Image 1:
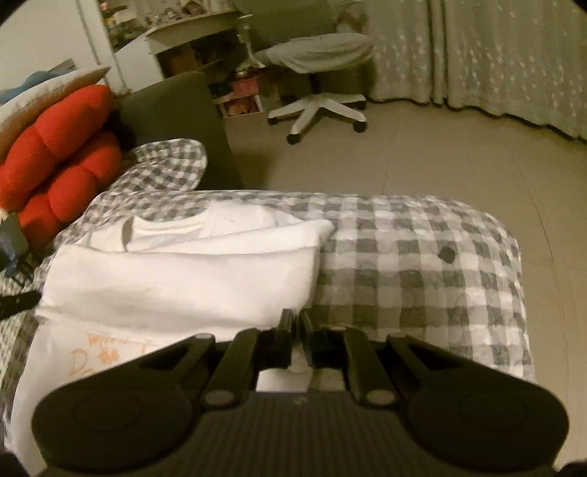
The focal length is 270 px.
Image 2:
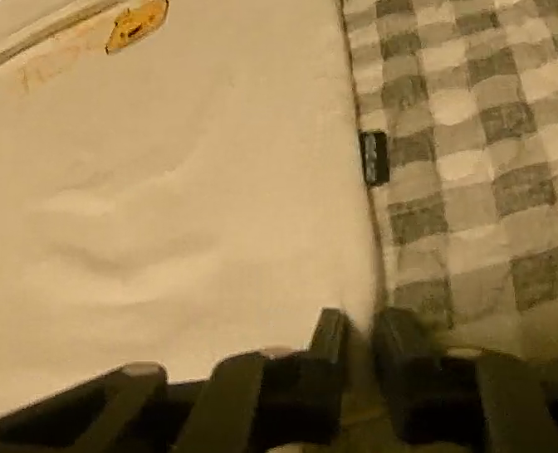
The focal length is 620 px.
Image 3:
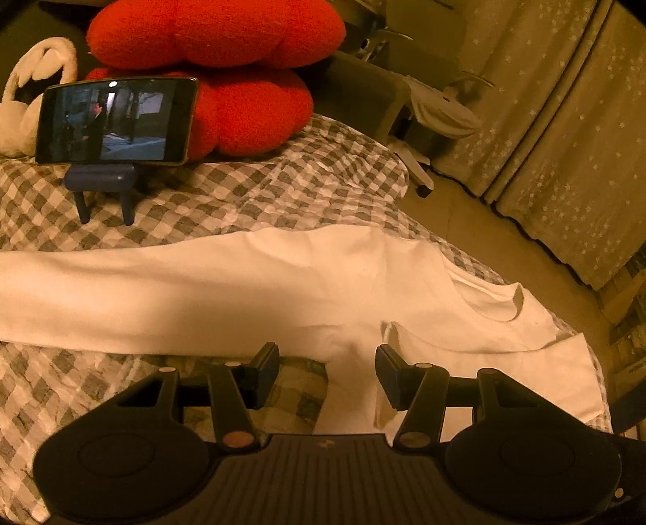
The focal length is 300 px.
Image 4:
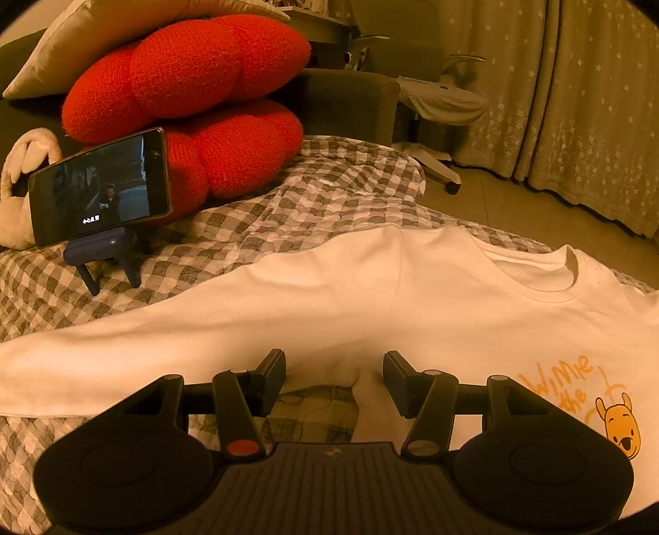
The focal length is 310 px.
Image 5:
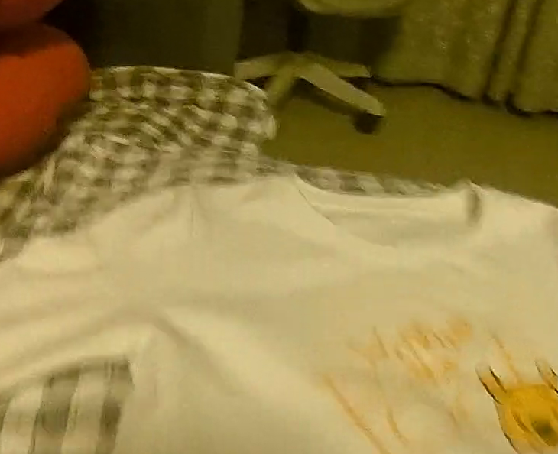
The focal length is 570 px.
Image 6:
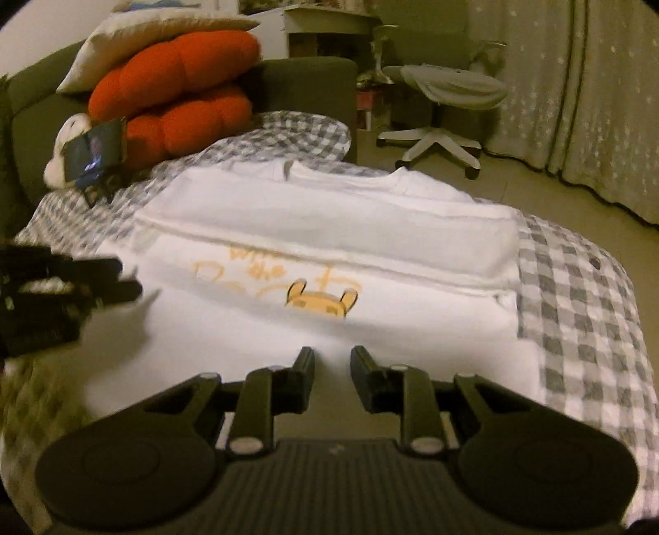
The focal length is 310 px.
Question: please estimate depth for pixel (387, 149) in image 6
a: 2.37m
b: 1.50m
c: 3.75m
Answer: b

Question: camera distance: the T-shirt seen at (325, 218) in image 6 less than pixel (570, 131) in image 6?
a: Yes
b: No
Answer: a

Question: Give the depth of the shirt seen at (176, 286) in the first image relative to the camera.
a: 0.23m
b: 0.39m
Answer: a

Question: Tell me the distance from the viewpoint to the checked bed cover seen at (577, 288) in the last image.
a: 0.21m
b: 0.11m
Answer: a

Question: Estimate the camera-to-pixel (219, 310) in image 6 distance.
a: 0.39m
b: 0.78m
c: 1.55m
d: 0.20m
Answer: d

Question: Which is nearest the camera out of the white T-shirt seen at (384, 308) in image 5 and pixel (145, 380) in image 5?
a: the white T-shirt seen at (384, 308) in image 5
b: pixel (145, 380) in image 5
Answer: b

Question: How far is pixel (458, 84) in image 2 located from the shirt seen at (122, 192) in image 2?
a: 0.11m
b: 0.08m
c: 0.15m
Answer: c

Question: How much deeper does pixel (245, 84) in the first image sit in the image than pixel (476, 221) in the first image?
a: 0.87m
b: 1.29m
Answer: b

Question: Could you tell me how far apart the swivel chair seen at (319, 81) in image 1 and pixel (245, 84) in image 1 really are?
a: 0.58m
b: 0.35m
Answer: a

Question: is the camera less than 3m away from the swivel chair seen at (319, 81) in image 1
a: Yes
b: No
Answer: a

